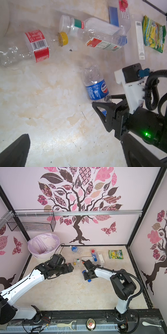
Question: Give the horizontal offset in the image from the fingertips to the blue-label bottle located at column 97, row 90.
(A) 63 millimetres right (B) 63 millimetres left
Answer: A

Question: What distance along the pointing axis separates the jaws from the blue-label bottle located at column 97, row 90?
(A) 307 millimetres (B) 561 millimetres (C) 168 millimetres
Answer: C

